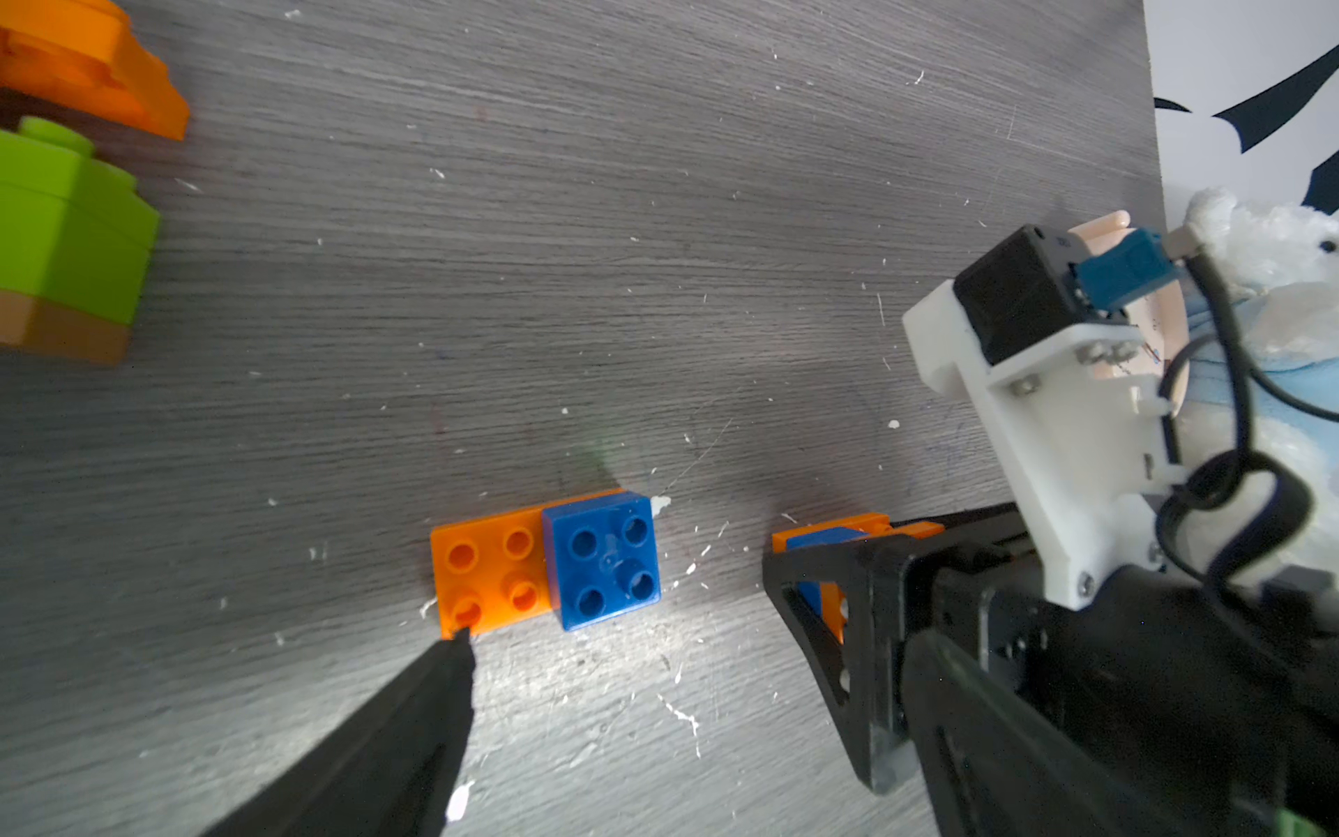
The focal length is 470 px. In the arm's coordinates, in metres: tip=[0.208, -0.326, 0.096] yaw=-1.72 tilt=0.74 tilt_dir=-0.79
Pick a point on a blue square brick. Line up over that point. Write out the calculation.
Blue square brick: pixel (604, 561)
Spot straight below the gripper: (601, 604)
Offset right in the picture ≈ 0.001 m
Offset up in the picture ≈ 0.011 m
Picture right, in the arm's axes = (cos(yaw), sin(yaw)) = (cos(-1.72), sin(-1.72)) = (-0.149, -0.989)
Picture up, in the arm's axes = (-sin(yaw), cos(yaw)) = (0.989, -0.149)
Move = offset right × picture right + offset up × picture up = 0.001 × (-0.149, -0.989) + 0.011 × (0.989, -0.149) = (0.011, -0.003) m
Target = tip + move = (0.208, -0.326) + (0.011, -0.003) = (0.219, -0.329) m
Distance to move = √(0.011² + (-0.003)²) = 0.011 m
Lined up before the move (within 0.02 m)? 0.011 < 0.02, so yes
